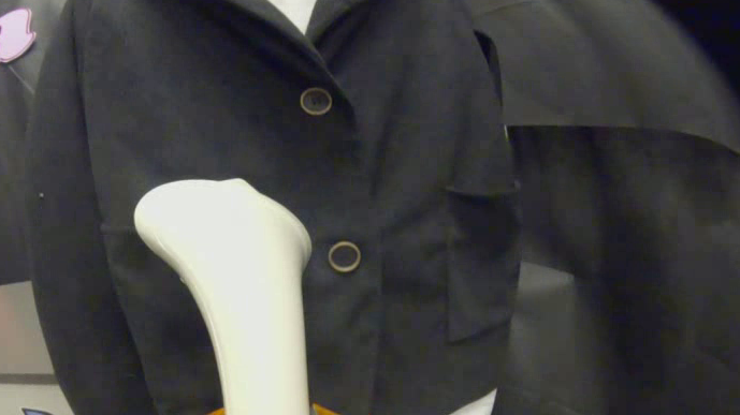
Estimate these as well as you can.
**Am I right that the white steamer at 255,343 is closer to the camera than the dark jacket at 266,183, or not?**
Yes.

**Tell me how far into the scene pixel 513,236 sits, measured from the camera.**
30.0 cm.

**For pixel 470,201 and pixel 343,183, how much farther from the camera is the first?**
4.4 cm.

**Need depth of pixel 103,57 from the camera.**
18.4 cm.

**i need the depth for pixel 403,69**
26.6 cm.

**does pixel 255,330 sit closer to the lens than pixel 361,167 does**
Yes.

